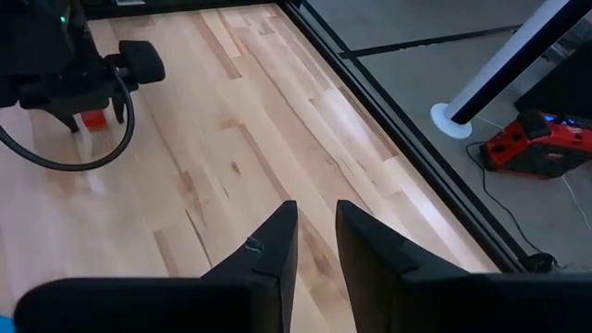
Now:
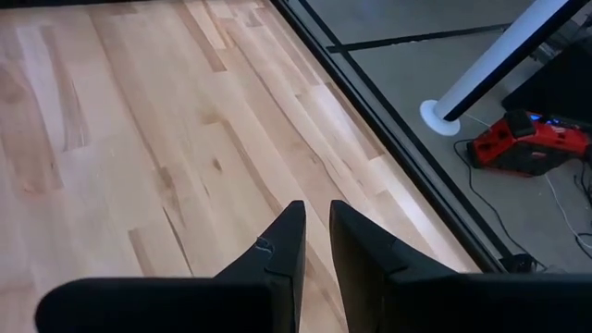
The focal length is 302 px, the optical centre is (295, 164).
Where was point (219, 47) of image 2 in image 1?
[234, 55]
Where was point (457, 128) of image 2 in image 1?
[469, 130]
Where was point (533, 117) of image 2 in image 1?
[547, 118]
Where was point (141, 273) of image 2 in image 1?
[166, 271]
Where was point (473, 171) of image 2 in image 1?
[486, 174]
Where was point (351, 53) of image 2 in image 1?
[359, 59]
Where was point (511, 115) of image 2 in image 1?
[525, 116]
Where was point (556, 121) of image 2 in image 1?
[571, 121]
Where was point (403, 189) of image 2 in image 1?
[418, 189]
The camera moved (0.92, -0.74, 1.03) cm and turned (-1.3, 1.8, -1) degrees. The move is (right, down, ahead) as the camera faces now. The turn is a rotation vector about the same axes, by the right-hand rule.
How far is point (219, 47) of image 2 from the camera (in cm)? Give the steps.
Same point in image 1: (234, 55)
Lens distortion: small
Without the rotation = (234, 55) rotated by (1.3, -1.8, 1) degrees = (225, 45)
Parallax in x = 225 - 219 = 6 px, too small to triangulate
Estimated depth: about 53.6 cm
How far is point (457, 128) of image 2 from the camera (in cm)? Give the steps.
Same point in image 1: (469, 130)
Lens distortion: small
Without the rotation = (469, 130) rotated by (1.3, -1.8, 1) degrees = (458, 127)
Parallax in x = 458 - 457 = 1 px, too small to triangulate
Estimated depth: about 201.8 cm
